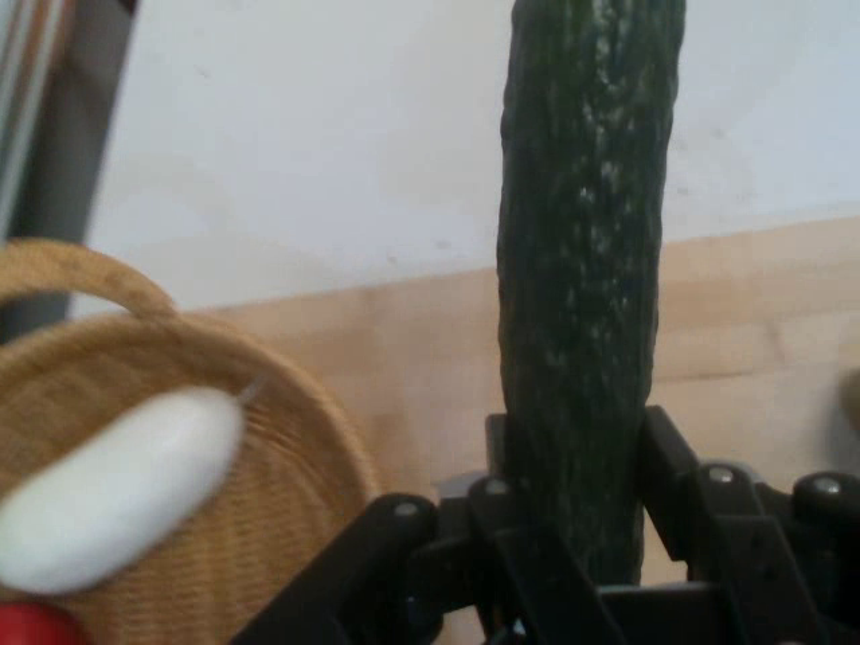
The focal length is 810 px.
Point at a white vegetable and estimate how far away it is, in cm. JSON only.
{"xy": [114, 491], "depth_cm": 35.6}
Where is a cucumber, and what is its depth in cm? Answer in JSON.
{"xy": [585, 269], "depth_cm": 15.2}
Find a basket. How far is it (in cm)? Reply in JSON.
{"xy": [255, 538], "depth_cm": 39.3}
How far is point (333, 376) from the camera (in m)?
0.41
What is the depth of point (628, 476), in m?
0.17
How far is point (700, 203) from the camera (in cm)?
41.0
